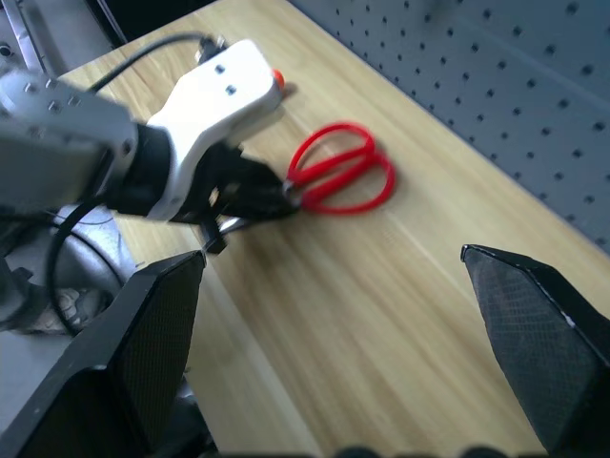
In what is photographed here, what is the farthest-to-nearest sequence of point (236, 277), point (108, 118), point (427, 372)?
point (236, 277)
point (427, 372)
point (108, 118)

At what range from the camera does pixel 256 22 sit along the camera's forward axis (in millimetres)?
450

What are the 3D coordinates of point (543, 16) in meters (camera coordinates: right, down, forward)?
(0.139, -0.122, 0.212)

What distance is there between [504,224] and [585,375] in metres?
0.254

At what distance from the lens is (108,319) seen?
6.9 cm

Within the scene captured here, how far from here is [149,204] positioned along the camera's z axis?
0.214 m

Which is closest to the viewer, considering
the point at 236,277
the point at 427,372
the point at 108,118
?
the point at 108,118

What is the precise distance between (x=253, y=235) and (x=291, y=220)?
3.4cm

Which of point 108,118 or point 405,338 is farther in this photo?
point 405,338

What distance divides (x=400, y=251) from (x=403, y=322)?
5.5 centimetres

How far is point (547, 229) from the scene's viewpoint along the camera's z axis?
0.926ft

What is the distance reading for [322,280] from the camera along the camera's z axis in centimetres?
28.6

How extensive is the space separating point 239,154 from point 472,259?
0.562 ft

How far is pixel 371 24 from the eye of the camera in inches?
13.65

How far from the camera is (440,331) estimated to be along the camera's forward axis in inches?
10.21

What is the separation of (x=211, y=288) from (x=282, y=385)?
0.301 feet

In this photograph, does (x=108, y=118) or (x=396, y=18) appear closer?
(x=108, y=118)

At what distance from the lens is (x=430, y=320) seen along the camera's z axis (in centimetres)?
26.3

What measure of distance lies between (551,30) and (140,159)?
24.4 centimetres

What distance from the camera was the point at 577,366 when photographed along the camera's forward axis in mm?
63

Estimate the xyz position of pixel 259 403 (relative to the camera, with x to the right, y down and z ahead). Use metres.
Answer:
(-0.028, 0.117, 0.252)

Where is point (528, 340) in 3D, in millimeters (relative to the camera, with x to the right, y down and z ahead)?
(47, 23, 76)

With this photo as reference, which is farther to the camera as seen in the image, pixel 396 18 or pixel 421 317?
pixel 396 18
